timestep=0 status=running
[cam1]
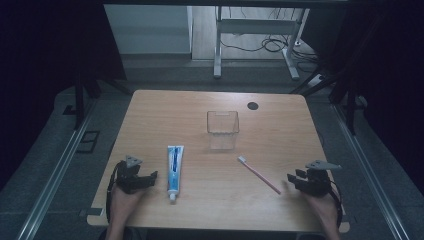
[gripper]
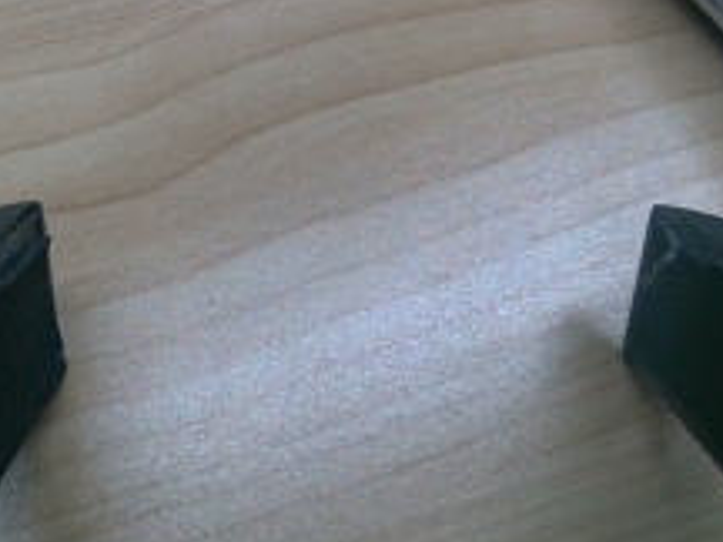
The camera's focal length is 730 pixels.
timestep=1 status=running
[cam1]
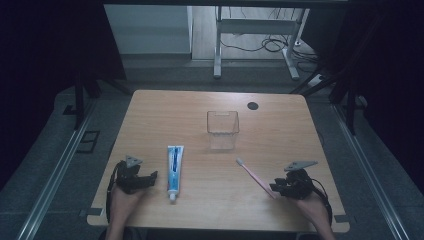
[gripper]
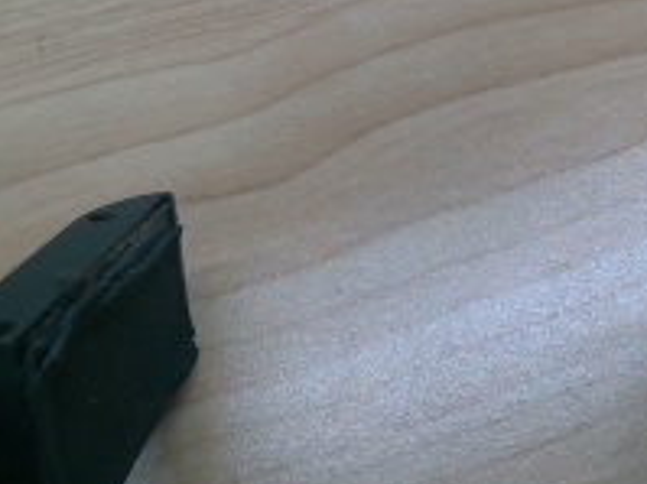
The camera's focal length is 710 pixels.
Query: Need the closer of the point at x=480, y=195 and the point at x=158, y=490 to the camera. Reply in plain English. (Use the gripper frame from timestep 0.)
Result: The nearer one is the point at x=158, y=490.
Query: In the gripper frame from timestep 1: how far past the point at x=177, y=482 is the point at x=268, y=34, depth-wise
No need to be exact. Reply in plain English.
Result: The point at x=268, y=34 sits 3 centimetres further back.
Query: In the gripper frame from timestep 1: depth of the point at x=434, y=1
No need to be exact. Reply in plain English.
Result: The camera is 13 centimetres from the point at x=434, y=1.
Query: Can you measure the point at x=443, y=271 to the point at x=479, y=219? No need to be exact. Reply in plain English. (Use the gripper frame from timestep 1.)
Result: Close to 1 centimetre.
